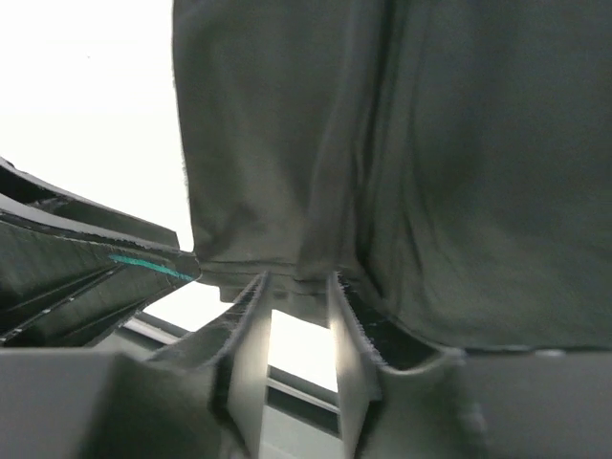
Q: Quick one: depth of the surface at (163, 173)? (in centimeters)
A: 20.9
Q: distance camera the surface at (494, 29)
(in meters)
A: 0.125
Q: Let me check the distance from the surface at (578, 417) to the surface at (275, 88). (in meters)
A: 0.159
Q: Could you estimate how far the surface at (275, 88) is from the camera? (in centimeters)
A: 16.5
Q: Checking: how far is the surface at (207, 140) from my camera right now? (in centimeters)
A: 18.9
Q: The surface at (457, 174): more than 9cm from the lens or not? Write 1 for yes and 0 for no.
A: 1
